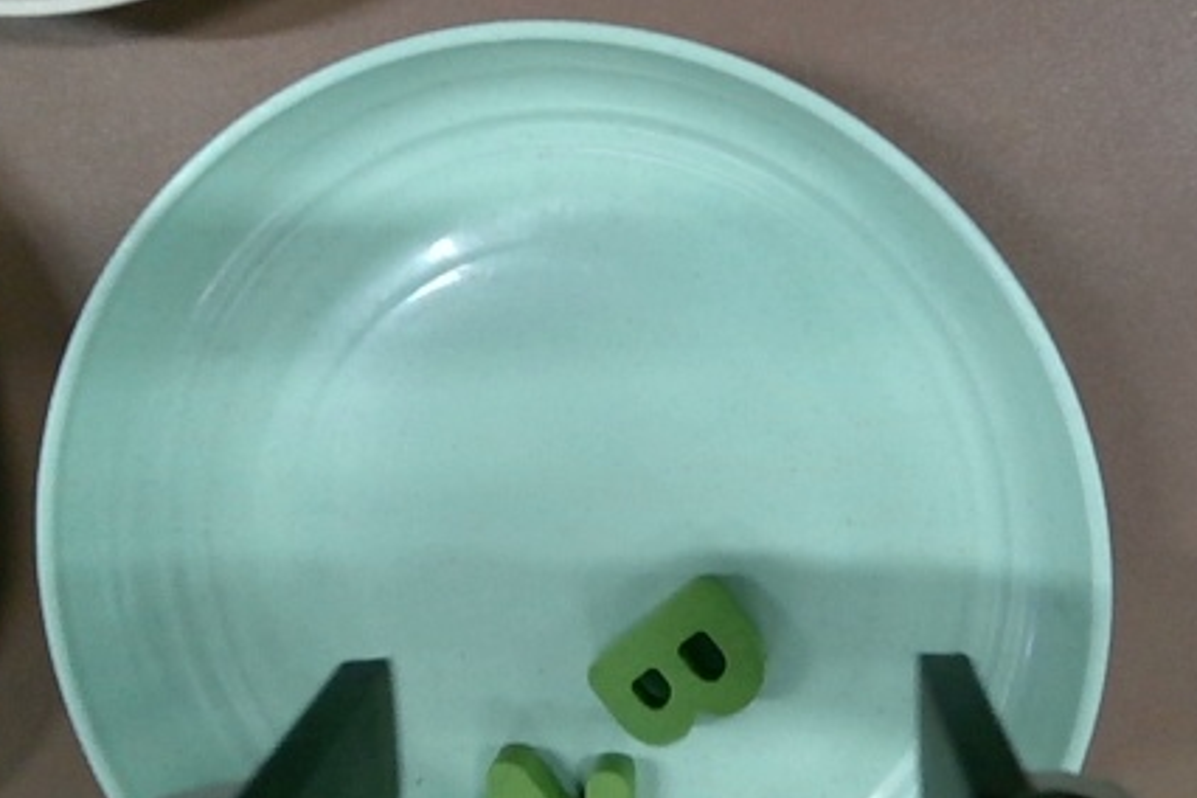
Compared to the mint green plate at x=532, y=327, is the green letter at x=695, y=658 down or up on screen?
down
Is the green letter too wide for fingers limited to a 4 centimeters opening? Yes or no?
no
